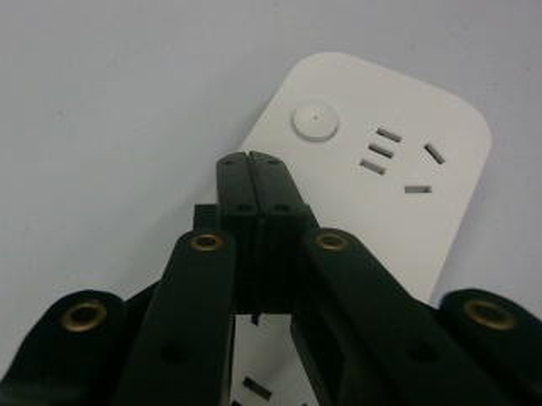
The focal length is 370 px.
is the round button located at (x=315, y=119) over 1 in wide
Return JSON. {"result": false}
